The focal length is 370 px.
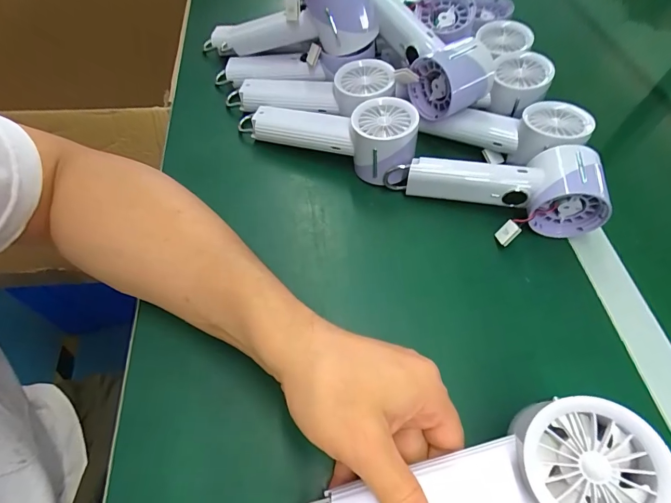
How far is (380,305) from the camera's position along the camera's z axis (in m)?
0.339

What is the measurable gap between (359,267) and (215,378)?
0.500 ft

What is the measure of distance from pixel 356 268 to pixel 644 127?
0.778m

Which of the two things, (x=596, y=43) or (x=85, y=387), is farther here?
(x=596, y=43)

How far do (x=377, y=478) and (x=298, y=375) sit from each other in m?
0.064

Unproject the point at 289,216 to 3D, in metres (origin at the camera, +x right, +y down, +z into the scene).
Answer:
(-0.045, -0.035, 0.367)

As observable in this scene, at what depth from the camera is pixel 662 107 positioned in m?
0.710

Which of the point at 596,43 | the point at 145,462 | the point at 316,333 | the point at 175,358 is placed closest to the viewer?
the point at 316,333

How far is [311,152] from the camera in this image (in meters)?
0.394

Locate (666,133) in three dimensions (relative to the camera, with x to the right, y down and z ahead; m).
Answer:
(0.671, -0.239, 0.752)

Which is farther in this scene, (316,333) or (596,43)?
(596,43)

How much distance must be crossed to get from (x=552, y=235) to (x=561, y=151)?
7.7 centimetres

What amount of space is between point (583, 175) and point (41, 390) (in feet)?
1.928

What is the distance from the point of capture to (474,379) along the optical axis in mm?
321

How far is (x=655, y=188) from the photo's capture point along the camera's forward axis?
2.826 feet

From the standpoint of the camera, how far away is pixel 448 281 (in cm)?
33.7

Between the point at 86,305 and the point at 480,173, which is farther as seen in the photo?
the point at 86,305

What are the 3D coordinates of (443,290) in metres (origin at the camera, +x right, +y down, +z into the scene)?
(0.098, 0.035, 0.336)

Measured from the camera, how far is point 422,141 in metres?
0.422

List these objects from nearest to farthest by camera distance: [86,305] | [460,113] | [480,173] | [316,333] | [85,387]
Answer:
1. [316,333]
2. [480,173]
3. [460,113]
4. [85,387]
5. [86,305]

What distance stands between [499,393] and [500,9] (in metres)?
0.463

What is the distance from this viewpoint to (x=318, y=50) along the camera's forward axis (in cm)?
39.8

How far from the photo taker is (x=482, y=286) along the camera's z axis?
33.4cm
